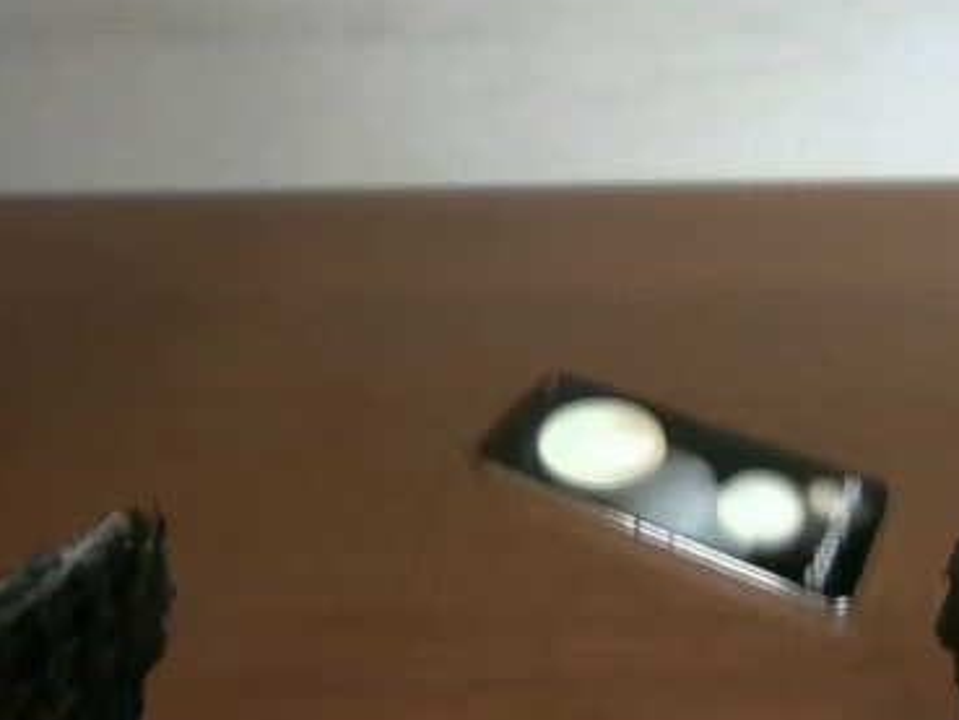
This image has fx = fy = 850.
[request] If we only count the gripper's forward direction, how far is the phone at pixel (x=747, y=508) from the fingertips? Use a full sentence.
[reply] To be level with the phone at pixel (x=747, y=508), the gripper must still advance 19.9 centimeters.
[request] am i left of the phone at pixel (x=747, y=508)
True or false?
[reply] true
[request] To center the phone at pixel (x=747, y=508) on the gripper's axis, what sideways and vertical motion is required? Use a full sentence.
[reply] Move the gripper 7.2 centimeters to the right and 16.7 centimeters down.
